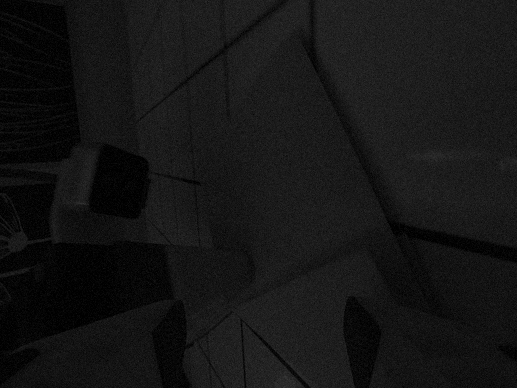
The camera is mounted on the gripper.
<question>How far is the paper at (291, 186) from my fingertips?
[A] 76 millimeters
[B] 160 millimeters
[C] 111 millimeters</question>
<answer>[A]</answer>
